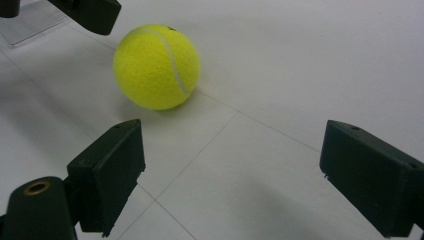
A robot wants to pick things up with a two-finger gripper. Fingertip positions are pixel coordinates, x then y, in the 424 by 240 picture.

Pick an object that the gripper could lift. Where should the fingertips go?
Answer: [[103, 81], [216, 62]]

